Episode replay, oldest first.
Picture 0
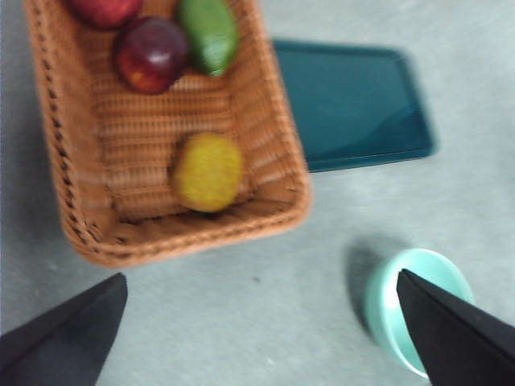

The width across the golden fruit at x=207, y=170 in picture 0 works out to 61 mm.
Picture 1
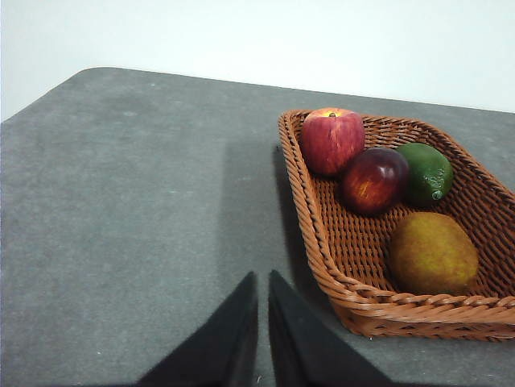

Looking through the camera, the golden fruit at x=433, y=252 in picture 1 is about 252 mm away.
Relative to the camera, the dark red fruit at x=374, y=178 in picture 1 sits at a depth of 325 mm.
